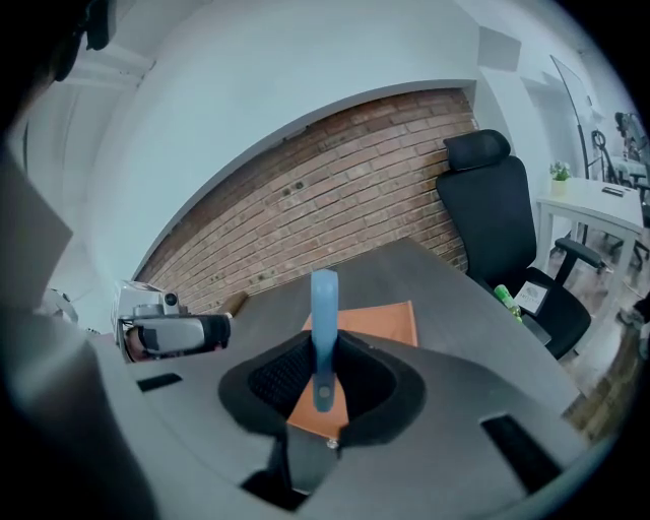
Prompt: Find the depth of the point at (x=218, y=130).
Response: 18.7 inches

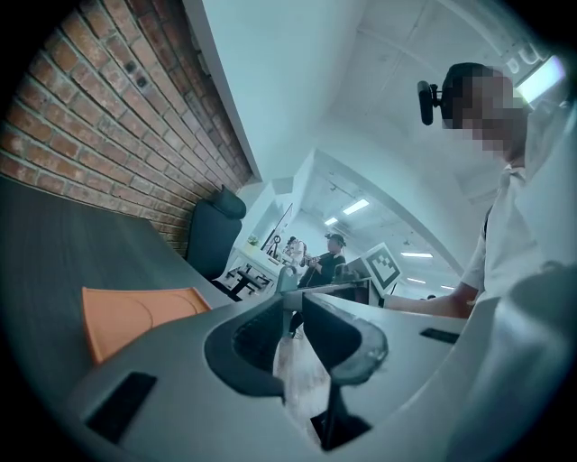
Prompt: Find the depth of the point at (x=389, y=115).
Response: 52.7 inches

